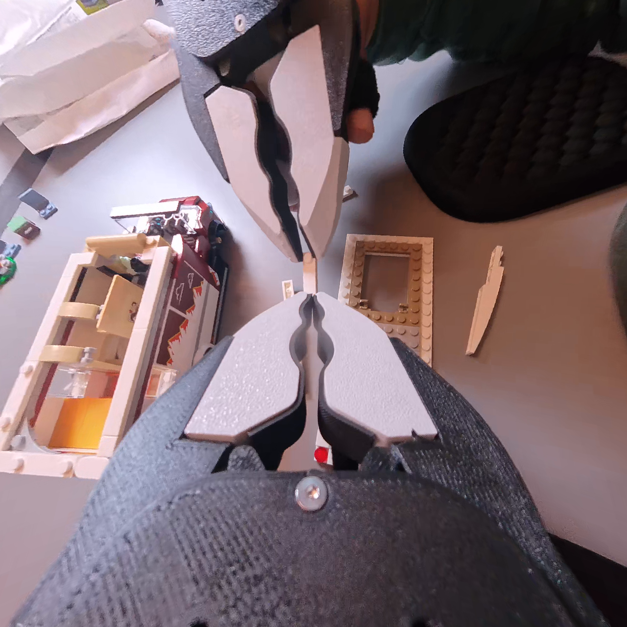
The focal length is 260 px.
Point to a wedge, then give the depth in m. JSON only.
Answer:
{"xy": [485, 302], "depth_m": 0.170}

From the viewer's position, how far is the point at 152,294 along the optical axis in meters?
0.136

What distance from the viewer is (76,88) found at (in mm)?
312

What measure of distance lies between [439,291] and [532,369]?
70 millimetres

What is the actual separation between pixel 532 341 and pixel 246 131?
0.204m

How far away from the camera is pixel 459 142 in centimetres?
20.6

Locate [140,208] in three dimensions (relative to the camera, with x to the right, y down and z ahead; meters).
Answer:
(-0.112, -0.068, 0.171)

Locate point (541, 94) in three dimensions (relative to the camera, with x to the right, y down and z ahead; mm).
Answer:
(181, -173, 209)

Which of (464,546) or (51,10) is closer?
(464,546)

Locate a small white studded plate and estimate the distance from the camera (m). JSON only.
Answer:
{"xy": [310, 275], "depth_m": 0.146}

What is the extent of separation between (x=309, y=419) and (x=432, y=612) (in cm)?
13.2

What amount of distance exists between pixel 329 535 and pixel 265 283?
17.9cm

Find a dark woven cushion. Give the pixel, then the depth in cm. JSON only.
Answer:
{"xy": [525, 136], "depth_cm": 19.7}

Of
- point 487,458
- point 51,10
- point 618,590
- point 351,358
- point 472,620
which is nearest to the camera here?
point 472,620

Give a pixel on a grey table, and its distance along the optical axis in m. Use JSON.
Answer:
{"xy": [542, 407], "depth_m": 0.150}

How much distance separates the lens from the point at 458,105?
8.63 inches

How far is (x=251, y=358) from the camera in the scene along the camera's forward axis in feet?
0.282

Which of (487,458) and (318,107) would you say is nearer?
(487,458)

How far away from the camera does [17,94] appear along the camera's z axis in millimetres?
292

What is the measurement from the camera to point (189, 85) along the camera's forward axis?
0.441 ft

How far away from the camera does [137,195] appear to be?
26.8cm
